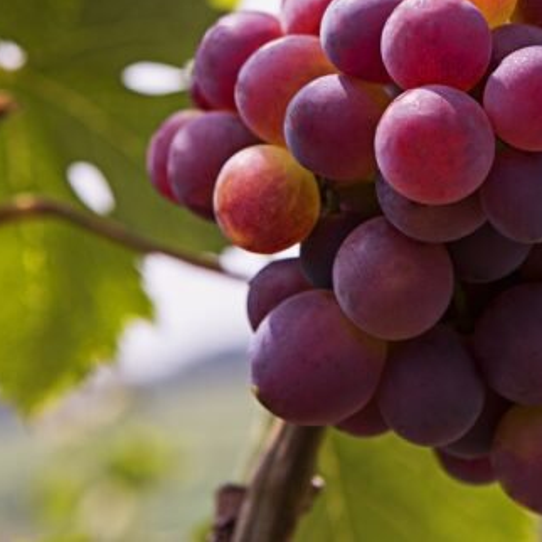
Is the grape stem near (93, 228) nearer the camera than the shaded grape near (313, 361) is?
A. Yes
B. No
B
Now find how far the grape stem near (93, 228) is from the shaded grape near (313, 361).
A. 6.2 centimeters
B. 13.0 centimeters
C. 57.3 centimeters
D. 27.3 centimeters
B
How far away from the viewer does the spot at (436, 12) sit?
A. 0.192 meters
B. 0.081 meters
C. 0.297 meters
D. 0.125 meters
C
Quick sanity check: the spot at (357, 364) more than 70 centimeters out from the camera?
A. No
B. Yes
A
